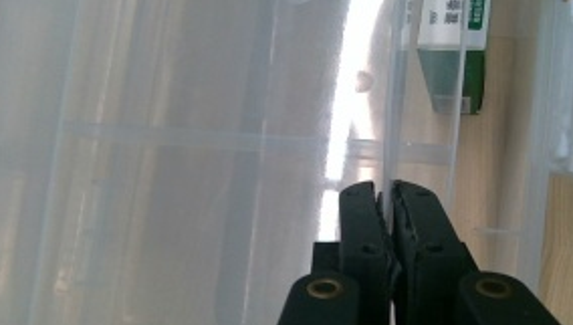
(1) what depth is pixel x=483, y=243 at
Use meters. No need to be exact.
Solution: 0.24 meters.
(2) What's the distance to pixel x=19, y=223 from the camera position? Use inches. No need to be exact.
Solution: 9 inches.
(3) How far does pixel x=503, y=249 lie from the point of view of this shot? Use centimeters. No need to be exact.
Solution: 24 centimeters.
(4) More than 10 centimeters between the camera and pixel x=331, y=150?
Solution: Yes.
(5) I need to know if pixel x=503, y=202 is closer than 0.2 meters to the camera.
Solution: No.
